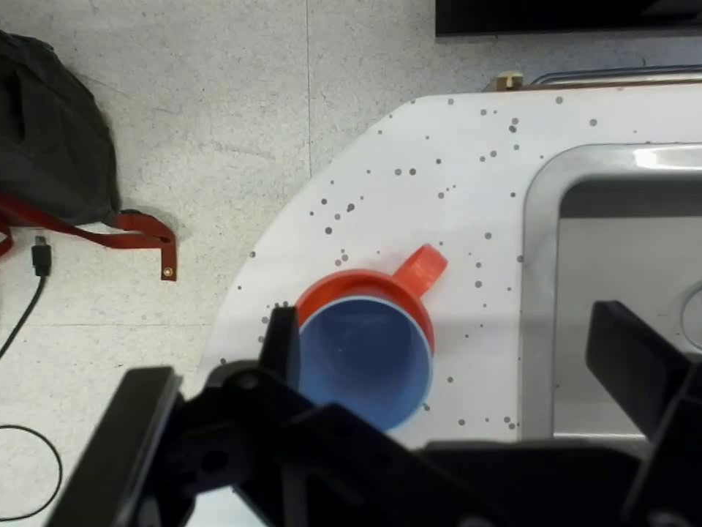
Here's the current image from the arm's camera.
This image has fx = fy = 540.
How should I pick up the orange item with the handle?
Grip it by its handle and keep it steady so the blue cup doesn't fall.
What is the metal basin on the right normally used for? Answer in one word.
Washing
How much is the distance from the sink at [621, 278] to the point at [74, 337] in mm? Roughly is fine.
Going straight from the sink at [621, 278] to the point at [74, 337] covers 813mm.
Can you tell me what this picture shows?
A view from above shows a blue cup inside or on top of an orange cup on a speckled white surface beside a metal sink, with black gripper parts in front and a dark bag with red straps on the floor.
